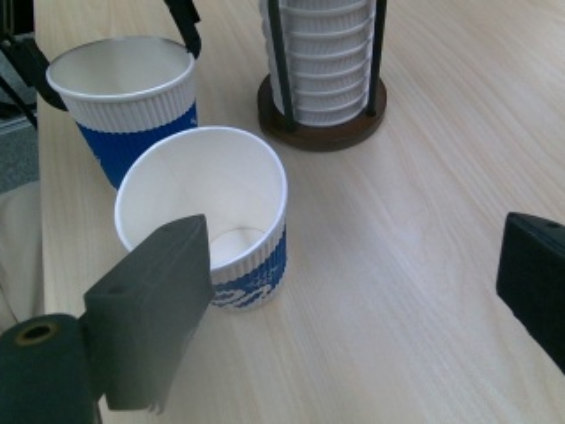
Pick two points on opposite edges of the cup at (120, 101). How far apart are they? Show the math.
Physical size ≈ 7.5 cm
Endpoints: (80, 126), (191, 58)
Size in the image = √((191 - 80)² + (126 - 58)²) = 130 px
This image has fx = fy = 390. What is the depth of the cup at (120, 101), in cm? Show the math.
Distance from the camera = focal length · physical size / size in the image = 390 · 7.5 / 130 = 22.5 cm
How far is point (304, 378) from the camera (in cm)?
21.5
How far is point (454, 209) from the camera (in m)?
0.269
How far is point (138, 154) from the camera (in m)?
0.232
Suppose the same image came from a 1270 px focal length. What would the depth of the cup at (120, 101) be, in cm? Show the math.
Distance from the camera = focal length · physical size / size in the image = 1270 · 7.5 / 130 = 73.3 cm
